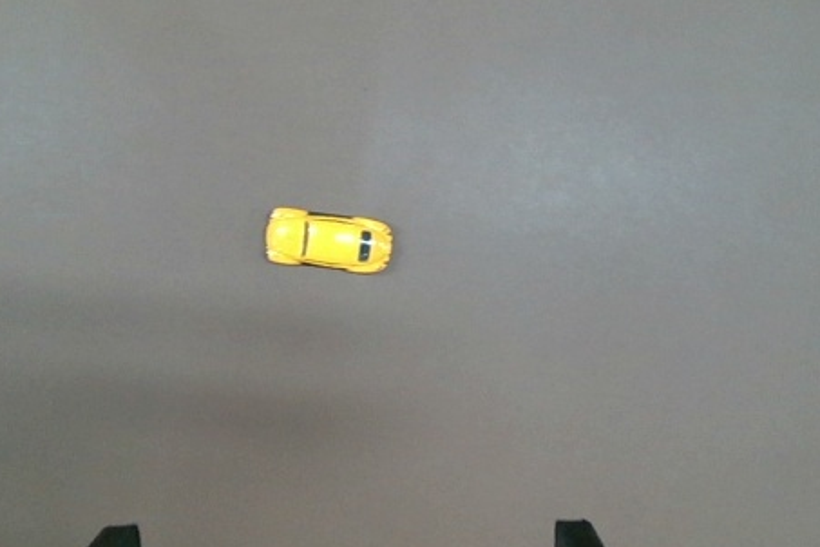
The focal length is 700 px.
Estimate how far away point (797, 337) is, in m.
0.594
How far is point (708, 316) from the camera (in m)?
0.597
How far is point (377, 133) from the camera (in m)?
0.601
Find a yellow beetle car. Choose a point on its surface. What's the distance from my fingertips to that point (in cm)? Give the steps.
Where the fingertips would meet: at (351, 533), depth ≈ 16.4 cm
Yellow beetle car: at (330, 239), depth ≈ 56.9 cm
Forward = object depth - fingertip depth = 56.9 - 16.4 = 40.5 cm
Right of the fingertips ≈ -4.3 cm
Down from the fingertips ≈ -9.1 cm
Distance = √(forward² + right² + down²) = √(40.5² + (-4.3)² + (-9.1)²) = 41.7 cm
